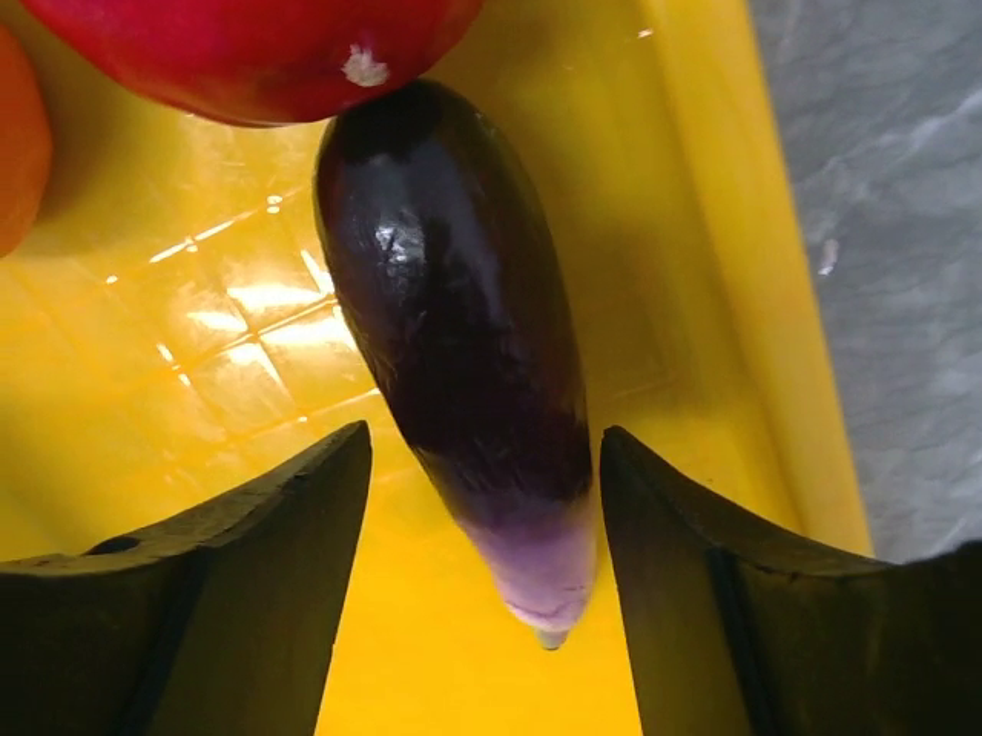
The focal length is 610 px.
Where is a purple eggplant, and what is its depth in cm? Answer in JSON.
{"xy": [431, 221], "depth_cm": 9.3}
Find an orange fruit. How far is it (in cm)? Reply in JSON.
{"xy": [25, 131], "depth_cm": 12.1}
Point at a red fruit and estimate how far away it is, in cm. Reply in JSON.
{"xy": [240, 62], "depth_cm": 7.8}
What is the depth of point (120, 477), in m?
0.190
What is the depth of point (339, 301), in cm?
10.8
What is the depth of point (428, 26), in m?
0.083
